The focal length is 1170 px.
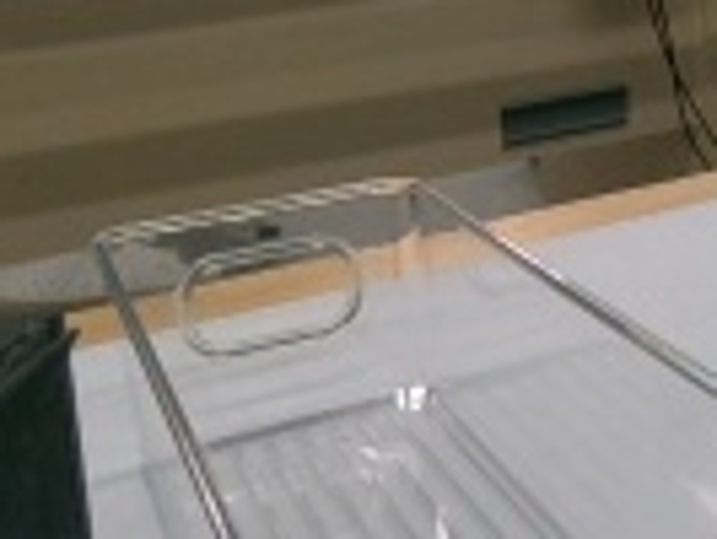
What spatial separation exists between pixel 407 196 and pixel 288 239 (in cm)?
3.8

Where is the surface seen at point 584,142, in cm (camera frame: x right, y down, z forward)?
(34.5, -19.2, 174.4)

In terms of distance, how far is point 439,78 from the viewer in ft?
5.345

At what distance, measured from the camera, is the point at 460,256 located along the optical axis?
1.082ft

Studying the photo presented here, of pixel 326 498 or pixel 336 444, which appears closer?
pixel 326 498

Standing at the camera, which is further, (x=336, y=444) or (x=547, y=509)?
(x=336, y=444)

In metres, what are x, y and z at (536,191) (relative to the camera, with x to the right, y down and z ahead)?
(0.327, -0.142, 2.107)

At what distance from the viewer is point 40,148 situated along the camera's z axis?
1.477 metres

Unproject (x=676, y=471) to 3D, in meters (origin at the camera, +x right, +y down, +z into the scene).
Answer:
(0.066, 0.042, 0.235)

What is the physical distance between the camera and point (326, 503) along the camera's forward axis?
1.076 ft

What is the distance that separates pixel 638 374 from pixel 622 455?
0.084 feet

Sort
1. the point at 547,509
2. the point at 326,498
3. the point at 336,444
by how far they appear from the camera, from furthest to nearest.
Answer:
the point at 336,444, the point at 326,498, the point at 547,509

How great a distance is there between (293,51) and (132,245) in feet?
4.029

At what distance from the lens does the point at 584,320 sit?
0.860 ft

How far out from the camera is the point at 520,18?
1.638m

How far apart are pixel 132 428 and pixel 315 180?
1.240m

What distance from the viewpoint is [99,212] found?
1530 millimetres

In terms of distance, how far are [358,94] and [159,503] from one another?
129.6 cm

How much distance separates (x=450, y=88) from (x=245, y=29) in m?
0.301

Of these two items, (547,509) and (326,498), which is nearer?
(547,509)

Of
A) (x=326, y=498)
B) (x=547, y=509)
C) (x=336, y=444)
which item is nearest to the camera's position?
(x=547, y=509)

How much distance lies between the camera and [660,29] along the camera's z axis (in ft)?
5.634

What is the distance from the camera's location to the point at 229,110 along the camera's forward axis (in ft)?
5.068
